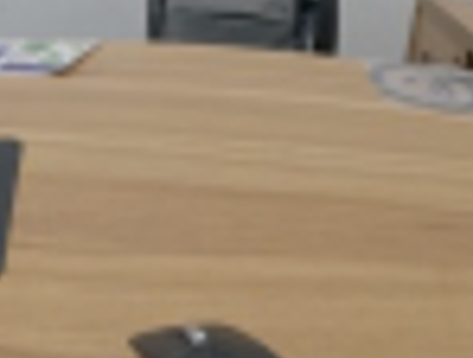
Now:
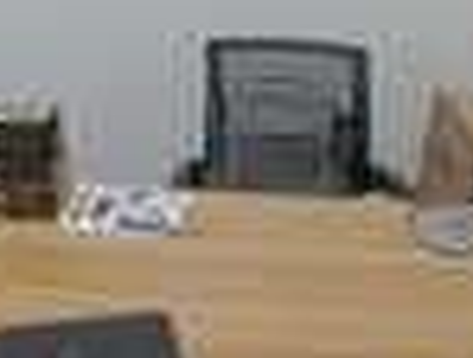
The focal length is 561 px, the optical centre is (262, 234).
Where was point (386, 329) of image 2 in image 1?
[329, 169]
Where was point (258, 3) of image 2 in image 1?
out of view
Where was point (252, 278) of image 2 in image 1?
[148, 110]
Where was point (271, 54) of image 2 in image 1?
out of view
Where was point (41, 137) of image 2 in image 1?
out of view
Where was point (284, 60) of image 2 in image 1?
out of view
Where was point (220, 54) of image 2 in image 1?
out of view
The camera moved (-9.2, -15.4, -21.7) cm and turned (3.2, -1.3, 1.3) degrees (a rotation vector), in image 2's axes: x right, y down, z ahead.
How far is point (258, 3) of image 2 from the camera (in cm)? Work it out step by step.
In image 1: out of view, so can't triangulate
Estimated depth ~ 188.0 cm
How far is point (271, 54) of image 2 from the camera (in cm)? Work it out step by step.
In image 1: out of view, so can't triangulate
Estimated depth ~ 140.2 cm
